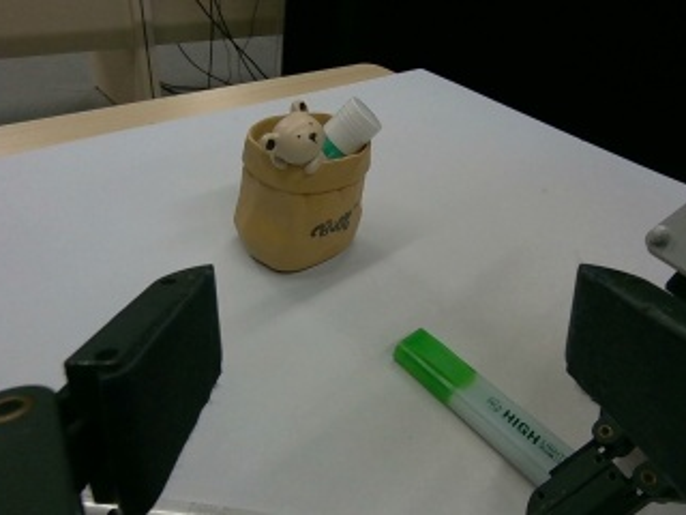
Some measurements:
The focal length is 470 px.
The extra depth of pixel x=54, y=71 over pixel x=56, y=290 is 181 cm.
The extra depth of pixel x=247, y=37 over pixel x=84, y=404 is 176 cm.
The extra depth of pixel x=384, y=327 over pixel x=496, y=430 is 6 cm.
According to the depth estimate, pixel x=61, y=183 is 35 cm from the camera.
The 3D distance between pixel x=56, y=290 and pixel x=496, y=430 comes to 25 cm.
